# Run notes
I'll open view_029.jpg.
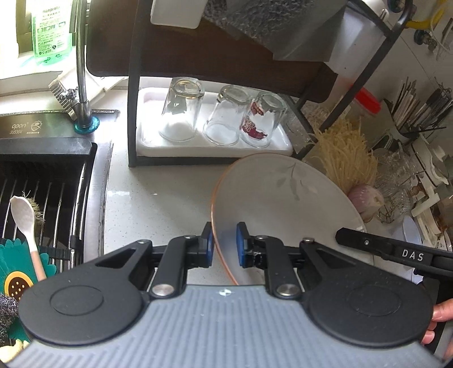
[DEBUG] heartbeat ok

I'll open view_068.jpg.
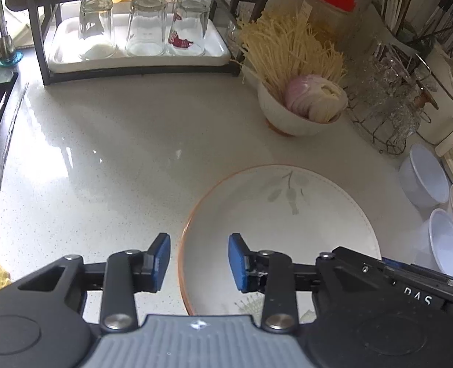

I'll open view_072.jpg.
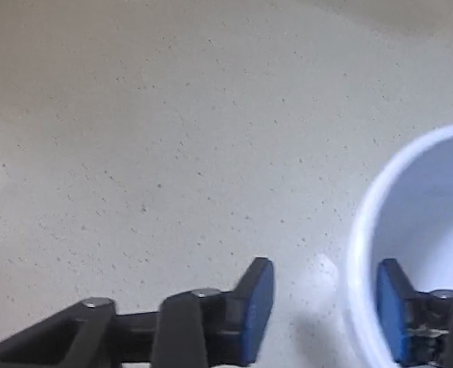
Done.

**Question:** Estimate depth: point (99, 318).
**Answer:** about 9.6 centimetres

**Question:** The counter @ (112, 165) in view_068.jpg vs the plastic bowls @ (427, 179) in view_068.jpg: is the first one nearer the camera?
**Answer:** yes

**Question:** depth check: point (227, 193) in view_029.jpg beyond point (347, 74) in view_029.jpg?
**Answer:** no

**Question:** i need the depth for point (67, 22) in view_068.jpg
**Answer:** about 34.4 centimetres

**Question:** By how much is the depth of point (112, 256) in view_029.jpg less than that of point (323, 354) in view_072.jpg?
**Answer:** 11.8 centimetres

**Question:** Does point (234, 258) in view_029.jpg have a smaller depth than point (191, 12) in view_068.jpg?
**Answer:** yes

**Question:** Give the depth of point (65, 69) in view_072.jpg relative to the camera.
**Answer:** about 21.6 centimetres

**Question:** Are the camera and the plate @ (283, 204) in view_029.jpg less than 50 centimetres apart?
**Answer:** yes

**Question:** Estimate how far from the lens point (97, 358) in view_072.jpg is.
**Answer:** about 8.3 centimetres

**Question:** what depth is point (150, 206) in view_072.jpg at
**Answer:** about 20.3 centimetres

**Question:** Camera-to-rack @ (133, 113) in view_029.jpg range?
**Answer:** about 19.5 centimetres

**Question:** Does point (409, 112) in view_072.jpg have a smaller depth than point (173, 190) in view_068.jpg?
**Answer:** yes

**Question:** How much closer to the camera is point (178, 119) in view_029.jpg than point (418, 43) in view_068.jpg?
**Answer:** 18.4 centimetres

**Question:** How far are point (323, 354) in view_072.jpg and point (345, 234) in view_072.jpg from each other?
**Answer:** about 5.4 centimetres

